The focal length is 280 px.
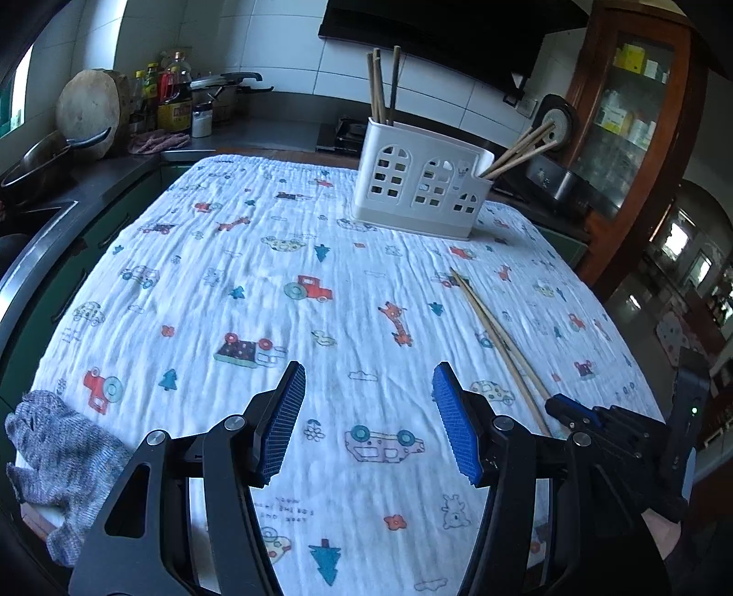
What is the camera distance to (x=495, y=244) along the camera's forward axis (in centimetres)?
45.2

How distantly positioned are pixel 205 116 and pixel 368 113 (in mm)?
650

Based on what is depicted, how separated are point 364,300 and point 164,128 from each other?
872 mm

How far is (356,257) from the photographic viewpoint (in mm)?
320

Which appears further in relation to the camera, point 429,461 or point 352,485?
point 429,461

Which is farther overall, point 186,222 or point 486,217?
point 486,217

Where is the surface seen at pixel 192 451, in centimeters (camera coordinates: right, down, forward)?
(-5.4, 4.8, 6.5)

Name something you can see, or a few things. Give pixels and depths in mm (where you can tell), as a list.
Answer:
- wooden cabinet (642, 114)
- pan (41, 156)
- caddy (419, 183): 352 mm
- grey rag (55, 458)
- cloth (275, 275): 270 mm
- chopsticks (495, 330): 282 mm

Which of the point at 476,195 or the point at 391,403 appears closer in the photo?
the point at 391,403

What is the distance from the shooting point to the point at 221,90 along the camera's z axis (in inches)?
22.99

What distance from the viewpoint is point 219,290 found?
23.7 centimetres

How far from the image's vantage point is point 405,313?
0.896ft

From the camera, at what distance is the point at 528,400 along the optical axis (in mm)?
221

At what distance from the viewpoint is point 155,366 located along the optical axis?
0.540 ft

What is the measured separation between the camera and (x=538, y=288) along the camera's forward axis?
0.38 meters

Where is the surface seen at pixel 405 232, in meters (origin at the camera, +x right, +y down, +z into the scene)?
(0.052, -0.093, 0.400)

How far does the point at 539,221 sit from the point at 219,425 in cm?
104.2

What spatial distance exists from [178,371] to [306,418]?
0.10 meters
